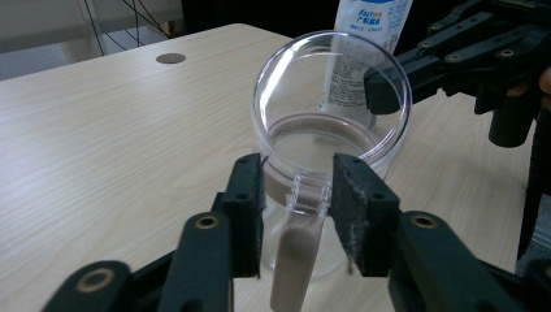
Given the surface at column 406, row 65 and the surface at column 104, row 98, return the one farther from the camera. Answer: The surface at column 104, row 98
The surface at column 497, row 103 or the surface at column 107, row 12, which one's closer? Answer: The surface at column 497, row 103
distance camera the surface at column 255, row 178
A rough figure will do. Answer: 9 centimetres
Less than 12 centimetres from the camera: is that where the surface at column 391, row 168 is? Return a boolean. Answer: False
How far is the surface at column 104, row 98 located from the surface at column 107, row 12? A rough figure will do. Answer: 106 centimetres
